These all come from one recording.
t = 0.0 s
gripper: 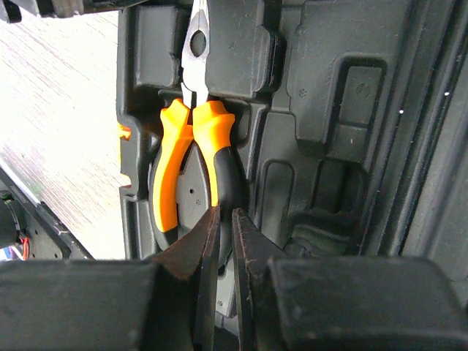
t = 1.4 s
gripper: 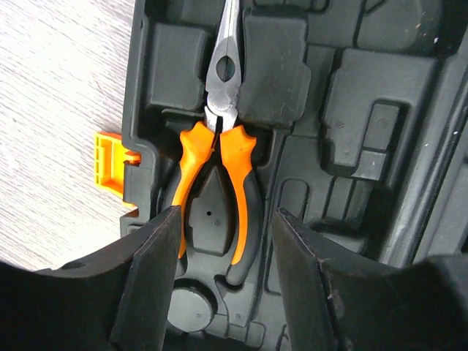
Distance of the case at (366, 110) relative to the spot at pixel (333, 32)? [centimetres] about 4.4 centimetres
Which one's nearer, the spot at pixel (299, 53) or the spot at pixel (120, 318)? the spot at pixel (120, 318)
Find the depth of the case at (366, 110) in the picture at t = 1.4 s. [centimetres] about 13.2 centimetres
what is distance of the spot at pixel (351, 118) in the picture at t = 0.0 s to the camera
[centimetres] about 11.4 centimetres
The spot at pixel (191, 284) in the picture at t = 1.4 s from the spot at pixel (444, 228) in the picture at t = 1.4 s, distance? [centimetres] about 14.8 centimetres
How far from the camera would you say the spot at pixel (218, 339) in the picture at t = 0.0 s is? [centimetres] about 19.6 centimetres
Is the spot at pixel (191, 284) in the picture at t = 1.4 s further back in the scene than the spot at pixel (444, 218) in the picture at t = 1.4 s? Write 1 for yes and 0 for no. 1
